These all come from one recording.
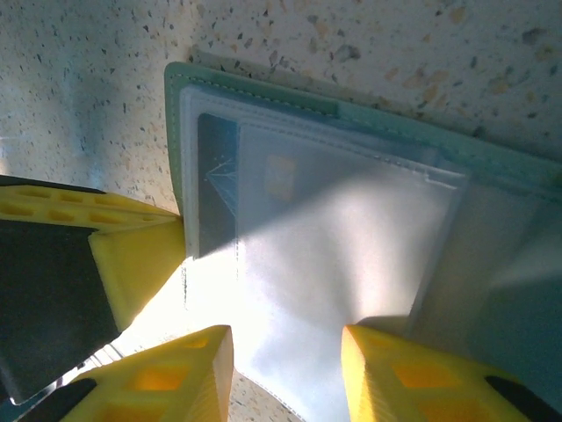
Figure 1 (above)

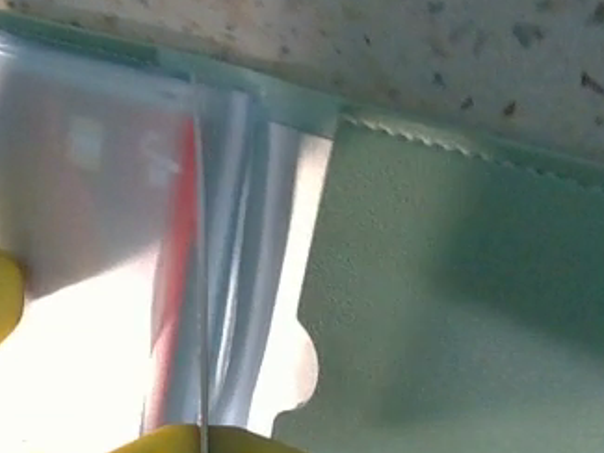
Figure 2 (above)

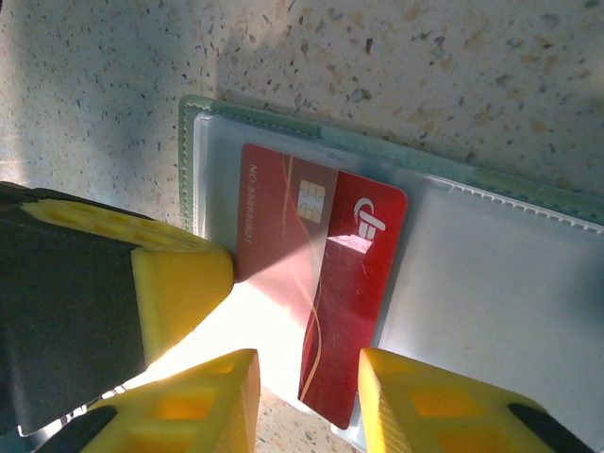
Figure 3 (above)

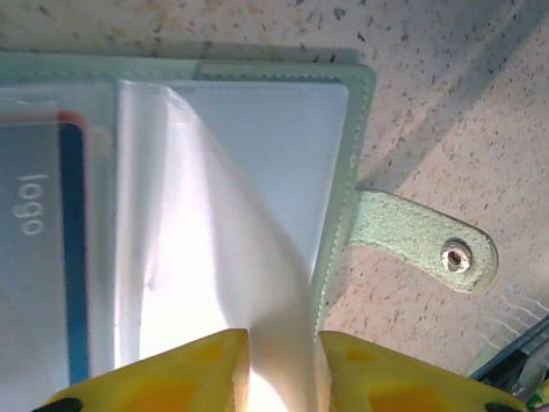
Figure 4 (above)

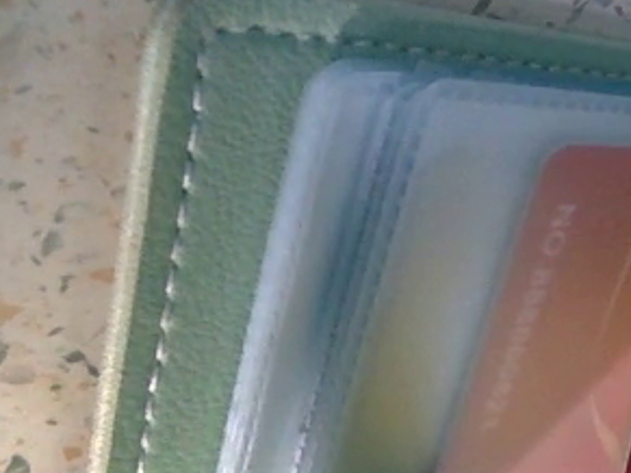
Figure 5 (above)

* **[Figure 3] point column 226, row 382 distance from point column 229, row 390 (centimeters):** 0.3
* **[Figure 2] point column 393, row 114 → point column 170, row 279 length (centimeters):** 5.6
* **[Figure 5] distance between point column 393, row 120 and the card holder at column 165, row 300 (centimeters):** 2.5
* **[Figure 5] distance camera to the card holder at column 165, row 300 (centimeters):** 7.5
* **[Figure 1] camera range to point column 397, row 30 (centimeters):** 6.8
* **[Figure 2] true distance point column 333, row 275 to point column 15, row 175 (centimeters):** 7.9
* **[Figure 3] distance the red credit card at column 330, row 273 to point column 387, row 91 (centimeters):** 5.2
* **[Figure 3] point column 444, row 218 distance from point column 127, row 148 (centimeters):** 15.2
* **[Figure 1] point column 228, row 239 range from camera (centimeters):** 10.9
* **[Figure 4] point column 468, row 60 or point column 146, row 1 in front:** point column 146, row 1
